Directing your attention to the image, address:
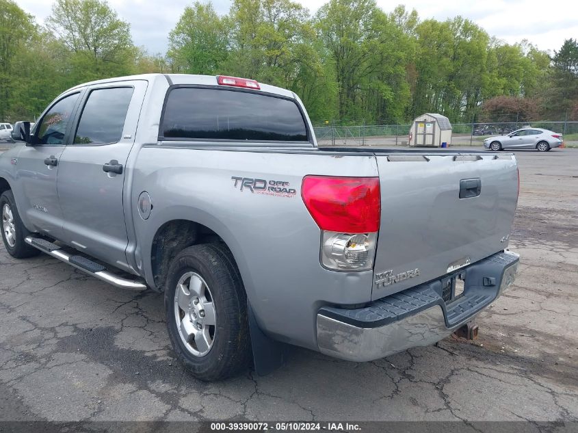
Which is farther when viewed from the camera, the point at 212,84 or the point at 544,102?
the point at 544,102

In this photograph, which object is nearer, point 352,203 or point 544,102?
point 352,203

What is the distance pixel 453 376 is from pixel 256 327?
1469 mm

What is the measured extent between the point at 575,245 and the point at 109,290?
6.10m

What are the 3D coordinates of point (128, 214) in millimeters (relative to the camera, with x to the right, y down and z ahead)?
(-1180, -15, 3377)

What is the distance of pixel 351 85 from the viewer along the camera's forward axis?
6278 cm

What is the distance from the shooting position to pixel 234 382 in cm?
299

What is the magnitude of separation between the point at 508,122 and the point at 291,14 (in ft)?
86.5

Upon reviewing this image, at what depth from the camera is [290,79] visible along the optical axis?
178 ft

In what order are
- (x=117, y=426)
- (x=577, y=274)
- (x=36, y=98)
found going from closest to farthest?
1. (x=117, y=426)
2. (x=577, y=274)
3. (x=36, y=98)

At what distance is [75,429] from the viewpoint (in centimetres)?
253

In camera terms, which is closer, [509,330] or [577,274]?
[509,330]

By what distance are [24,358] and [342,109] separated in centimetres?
6381

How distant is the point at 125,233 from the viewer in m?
3.50

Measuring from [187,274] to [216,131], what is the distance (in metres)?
1.43

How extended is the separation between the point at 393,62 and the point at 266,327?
63.3m

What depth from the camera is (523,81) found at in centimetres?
7906

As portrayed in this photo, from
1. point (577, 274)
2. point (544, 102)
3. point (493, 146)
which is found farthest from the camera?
point (544, 102)

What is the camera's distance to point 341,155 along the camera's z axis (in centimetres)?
221

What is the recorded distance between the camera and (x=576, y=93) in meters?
54.2

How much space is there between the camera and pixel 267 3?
51562mm

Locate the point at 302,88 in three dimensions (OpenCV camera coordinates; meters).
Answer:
(1.69, -15.81, 56.62)

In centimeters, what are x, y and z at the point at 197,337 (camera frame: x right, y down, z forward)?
(-59, 78, 295)
